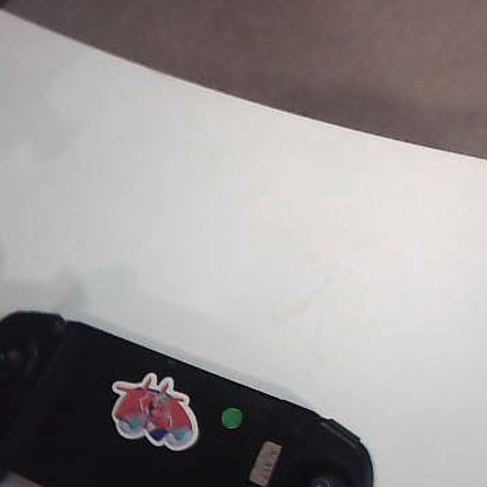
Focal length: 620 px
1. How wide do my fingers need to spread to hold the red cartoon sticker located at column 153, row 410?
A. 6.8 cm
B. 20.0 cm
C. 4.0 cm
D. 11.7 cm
C
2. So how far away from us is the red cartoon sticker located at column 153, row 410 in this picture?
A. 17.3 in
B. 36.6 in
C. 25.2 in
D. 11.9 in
D
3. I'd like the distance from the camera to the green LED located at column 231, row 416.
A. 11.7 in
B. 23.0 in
A
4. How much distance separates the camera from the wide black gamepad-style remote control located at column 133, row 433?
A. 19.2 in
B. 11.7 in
B
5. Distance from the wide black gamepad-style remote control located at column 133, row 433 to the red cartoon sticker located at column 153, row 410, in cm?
1.4 cm
